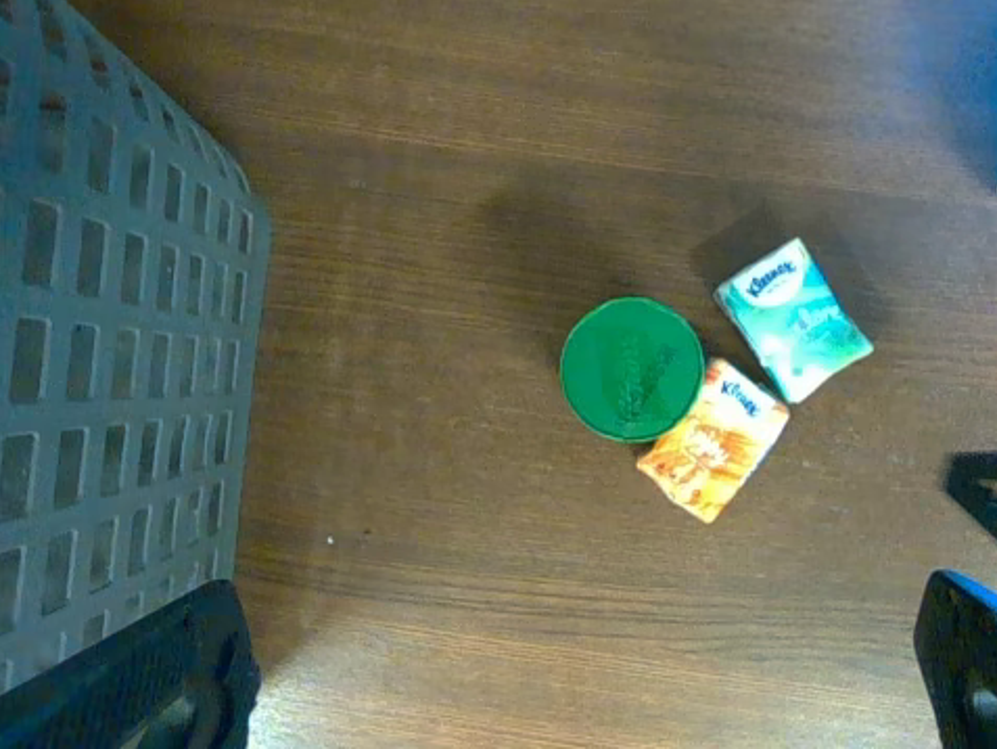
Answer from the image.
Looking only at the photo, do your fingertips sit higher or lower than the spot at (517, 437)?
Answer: Lower
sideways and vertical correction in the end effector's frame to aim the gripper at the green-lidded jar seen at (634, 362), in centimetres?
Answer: 2.2 centimetres to the right, 6.0 centimetres down
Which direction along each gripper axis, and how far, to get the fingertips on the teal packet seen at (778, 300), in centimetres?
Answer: 10.2 centimetres to the right, 5.1 centimetres down, 27.1 centimetres forward
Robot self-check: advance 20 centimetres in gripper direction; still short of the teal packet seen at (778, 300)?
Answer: Yes
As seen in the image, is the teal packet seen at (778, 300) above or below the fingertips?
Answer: Above
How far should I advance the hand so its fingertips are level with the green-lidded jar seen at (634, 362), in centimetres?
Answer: 21.0 centimetres
